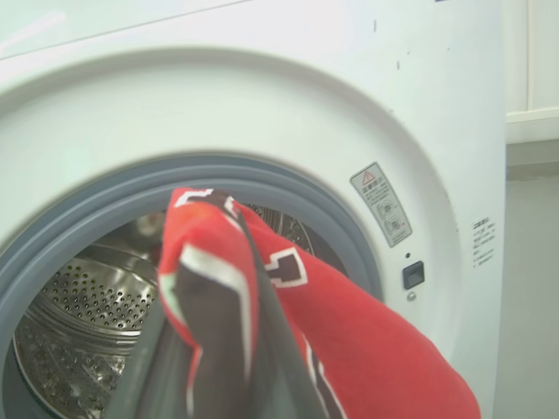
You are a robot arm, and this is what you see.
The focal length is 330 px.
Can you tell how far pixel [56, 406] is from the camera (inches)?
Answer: About 11.8 inches.
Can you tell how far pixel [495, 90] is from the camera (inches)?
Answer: About 11.0 inches.
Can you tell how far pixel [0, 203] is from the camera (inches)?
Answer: About 6.4 inches.
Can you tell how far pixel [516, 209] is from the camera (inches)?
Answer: About 51.5 inches.
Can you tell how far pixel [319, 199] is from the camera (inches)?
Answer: About 10.0 inches.
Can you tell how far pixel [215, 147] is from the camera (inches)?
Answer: About 8.2 inches.
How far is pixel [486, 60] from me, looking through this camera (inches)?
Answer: About 10.4 inches.
